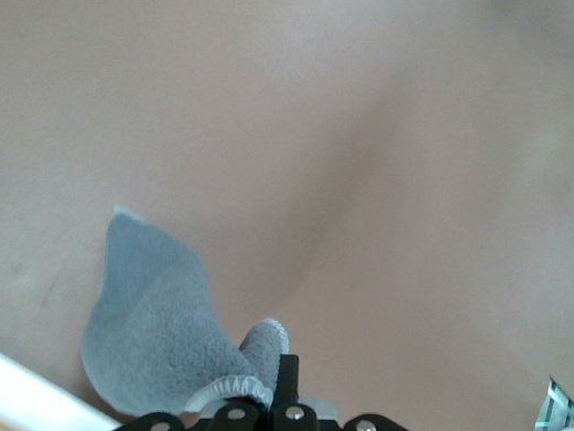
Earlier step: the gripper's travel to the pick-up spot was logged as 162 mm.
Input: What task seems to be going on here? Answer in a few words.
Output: Picking up or moving a cloth
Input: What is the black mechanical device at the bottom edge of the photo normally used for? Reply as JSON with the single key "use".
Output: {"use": "gripping and holding objects"}
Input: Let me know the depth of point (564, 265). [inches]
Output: 26.4in.
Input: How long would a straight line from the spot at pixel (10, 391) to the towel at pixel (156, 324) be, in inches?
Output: 5.6in.
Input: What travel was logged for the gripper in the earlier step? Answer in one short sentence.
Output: The logged travel was 162 mm.
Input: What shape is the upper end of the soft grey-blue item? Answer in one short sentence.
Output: It narrows to a pointed corner.
